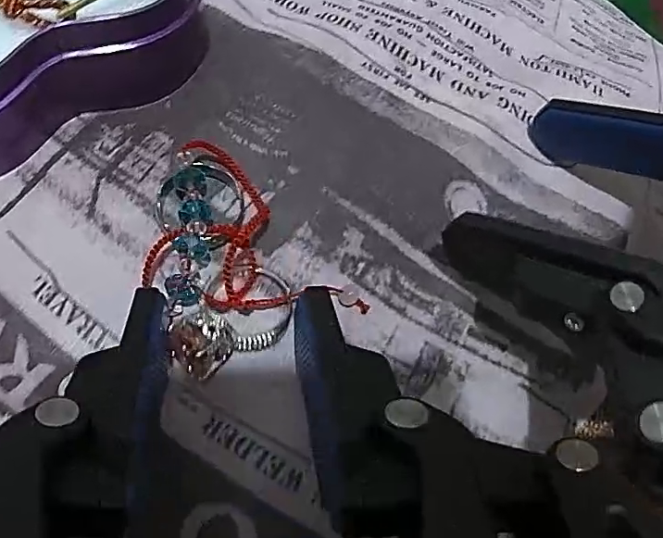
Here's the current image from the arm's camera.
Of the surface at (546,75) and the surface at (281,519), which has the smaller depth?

the surface at (281,519)

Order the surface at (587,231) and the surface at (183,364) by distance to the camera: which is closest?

The surface at (183,364) is the nearer one.

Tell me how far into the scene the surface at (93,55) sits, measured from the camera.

12.8 centimetres or so.

